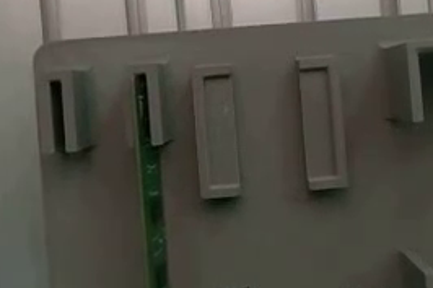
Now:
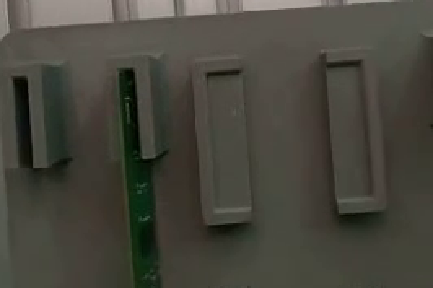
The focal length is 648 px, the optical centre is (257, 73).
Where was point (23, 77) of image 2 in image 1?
[57, 81]
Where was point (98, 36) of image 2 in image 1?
[116, 47]
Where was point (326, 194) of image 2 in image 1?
[300, 174]
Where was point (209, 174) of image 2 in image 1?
[205, 157]
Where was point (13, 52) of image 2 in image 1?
[48, 60]
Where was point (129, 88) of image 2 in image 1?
[142, 89]
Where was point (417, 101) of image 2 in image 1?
[374, 99]
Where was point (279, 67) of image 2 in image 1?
[262, 71]
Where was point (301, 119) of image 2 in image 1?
[280, 113]
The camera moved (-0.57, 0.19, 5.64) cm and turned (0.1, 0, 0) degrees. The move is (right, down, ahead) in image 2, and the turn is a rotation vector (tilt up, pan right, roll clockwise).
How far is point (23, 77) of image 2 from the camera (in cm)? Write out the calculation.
Same point in image 1: (57, 81)
Lens distortion: small
With the camera's turn undone = (57, 81) rotated by (-0.1, 0, 0) degrees = (57, 82)
Disparity in x = 57 − 23 = 34 px
Pixels from centre = 57 − 257 = -200 px
Depth = (focal length × move right − pixels from centre × move ahead) ÷ disparity = (648 × (-0.57) − (-200) × 5.64) ÷ 34 = (-369.36 − (-1128)) ÷ 34 = 758.64 ÷ 34 = 22.3 cm
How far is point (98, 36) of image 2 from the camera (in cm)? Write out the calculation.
Same point in image 1: (116, 47)
Lens distortion: small
With the camera's turn undone = (116, 47) rotated by (-0.1, 0, 0) degrees = (116, 48)
Disparity in x = 116 − 98 = 18 px
Pixels from centre = 116 − 257 = -141 px
Depth = (focal length × move right − pixels from centre × move ahead) ÷ disparity = (648 × (-0.57) − (-141) × 5.64) ÷ 18 = (-369.36 − (-795.24)) ÷ 18 = 425.88 ÷ 18 = 23.7 cm
